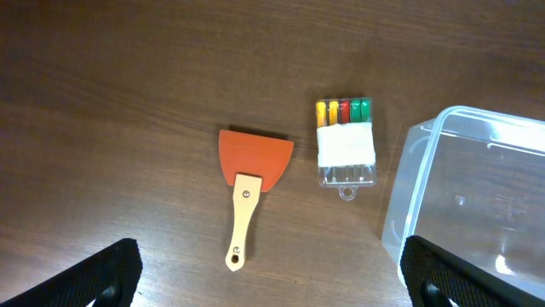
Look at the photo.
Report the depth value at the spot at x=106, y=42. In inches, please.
15.3 in
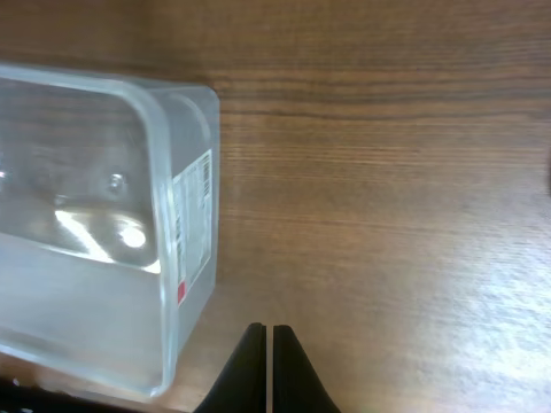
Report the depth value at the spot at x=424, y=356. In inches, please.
11.2 in
